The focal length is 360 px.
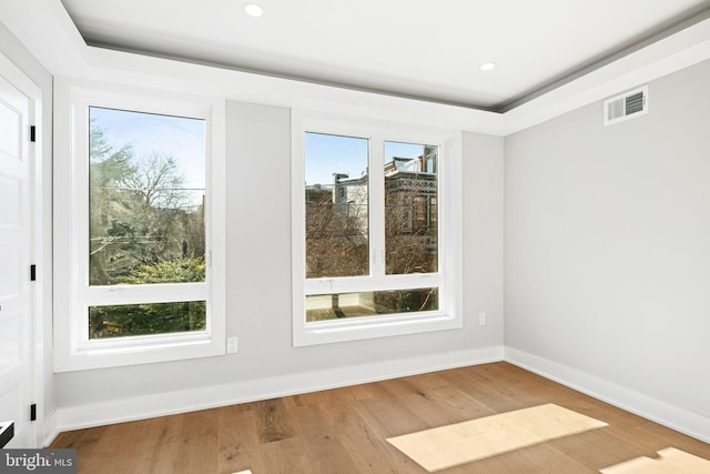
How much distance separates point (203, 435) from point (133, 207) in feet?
5.60

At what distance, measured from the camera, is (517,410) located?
2.69 metres

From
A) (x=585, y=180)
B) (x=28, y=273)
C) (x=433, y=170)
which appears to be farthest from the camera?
(x=433, y=170)

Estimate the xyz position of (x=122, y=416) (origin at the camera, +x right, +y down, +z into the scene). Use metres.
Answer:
(-1.63, 1.26, 2.52)

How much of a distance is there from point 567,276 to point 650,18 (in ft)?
6.41

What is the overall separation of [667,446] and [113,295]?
378 cm

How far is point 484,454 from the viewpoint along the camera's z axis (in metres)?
2.14

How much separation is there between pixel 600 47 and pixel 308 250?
2704 millimetres

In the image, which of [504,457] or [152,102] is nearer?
[504,457]

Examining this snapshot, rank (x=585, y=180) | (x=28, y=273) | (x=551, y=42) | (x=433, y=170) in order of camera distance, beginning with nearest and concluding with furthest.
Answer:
(x=28, y=273) < (x=551, y=42) < (x=585, y=180) < (x=433, y=170)

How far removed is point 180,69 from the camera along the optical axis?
247cm

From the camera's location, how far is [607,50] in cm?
261

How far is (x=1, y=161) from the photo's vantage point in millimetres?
1785

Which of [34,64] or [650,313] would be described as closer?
[34,64]

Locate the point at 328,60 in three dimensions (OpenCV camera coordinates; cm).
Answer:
(-20, -133, 271)

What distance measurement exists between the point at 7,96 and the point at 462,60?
9.24 feet

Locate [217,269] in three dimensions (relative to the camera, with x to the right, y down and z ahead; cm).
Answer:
(-106, 25, 277)

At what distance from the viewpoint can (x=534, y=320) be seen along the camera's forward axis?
3.50 m

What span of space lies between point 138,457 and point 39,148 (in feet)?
6.31

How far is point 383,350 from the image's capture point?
10.9 feet

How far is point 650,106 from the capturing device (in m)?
2.54

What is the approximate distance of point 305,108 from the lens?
3.04 m

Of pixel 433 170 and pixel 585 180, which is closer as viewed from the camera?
pixel 585 180
